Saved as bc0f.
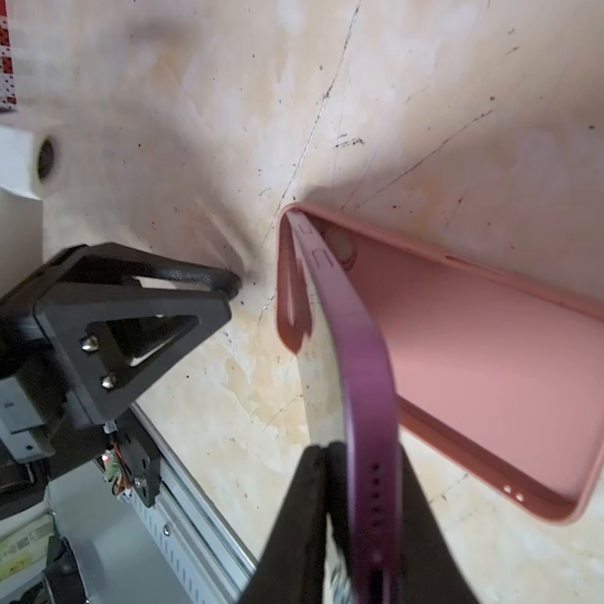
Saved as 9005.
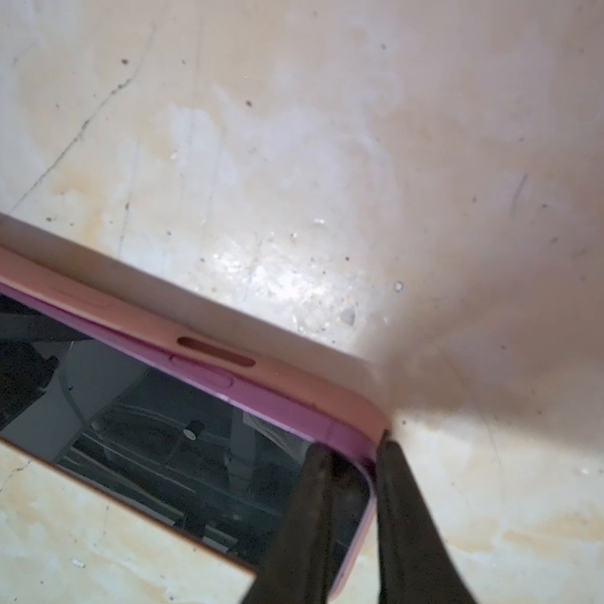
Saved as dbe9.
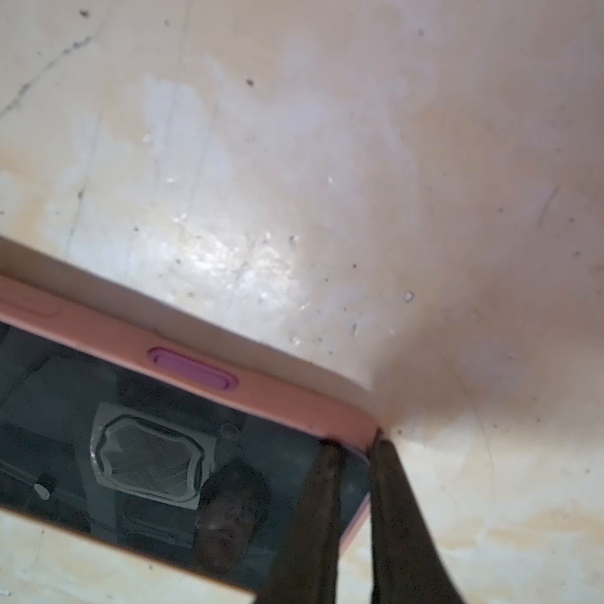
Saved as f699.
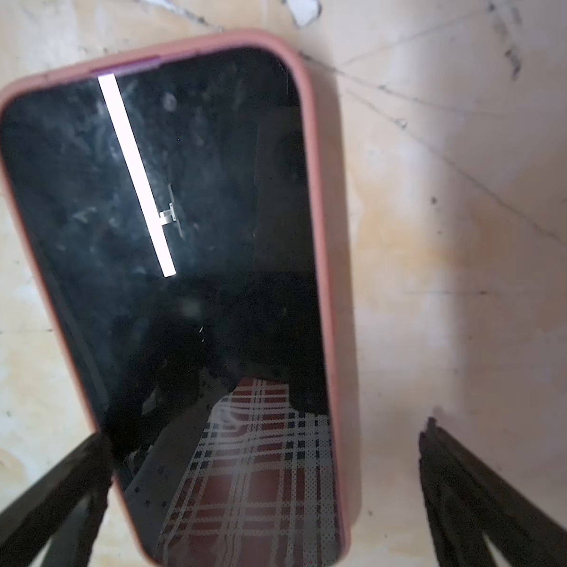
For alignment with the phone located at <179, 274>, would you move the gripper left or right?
left
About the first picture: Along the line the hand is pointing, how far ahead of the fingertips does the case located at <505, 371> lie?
about 4.5 centimeters
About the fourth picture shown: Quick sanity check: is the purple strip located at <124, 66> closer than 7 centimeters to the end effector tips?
nope
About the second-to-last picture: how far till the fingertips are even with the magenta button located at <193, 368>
about 1.0 centimeters
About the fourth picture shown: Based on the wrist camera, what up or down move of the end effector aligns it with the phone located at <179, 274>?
5.0 centimeters up
